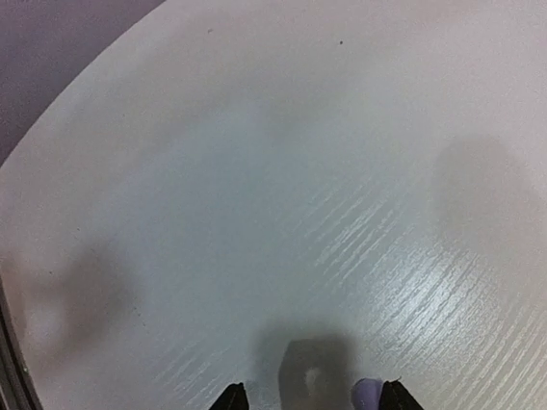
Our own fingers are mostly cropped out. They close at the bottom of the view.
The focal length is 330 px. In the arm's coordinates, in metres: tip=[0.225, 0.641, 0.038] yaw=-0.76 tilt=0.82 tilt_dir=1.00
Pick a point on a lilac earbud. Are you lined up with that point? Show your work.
Lilac earbud: pixel (367, 390)
Where the gripper would land if lowered vertically: (323, 391)
Gap right in the image ≈ 0.016 m
Gap up in the image ≈ 0.000 m
Image right, in the arm's axes = (cos(yaw), sin(yaw)) = (cos(-0.76), sin(-0.76)) = (0.725, -0.689)
Image up, in the arm's axes = (-sin(yaw), cos(yaw)) = (0.689, 0.725)
Move = gap right * image right + gap up * image up = 0.016 * (0.725, -0.689) + 0.000 * (0.689, 0.725) = (0.012, -0.011) m
New position = tip + move = (0.225, 0.641) + (0.012, -0.011) = (0.237, 0.630) m
Distance to move = sqrt(0.012^2 + (-0.011)^2) = 0.016 m
Lined up (within 0.02 m)? 0.016 < 0.02, so yes
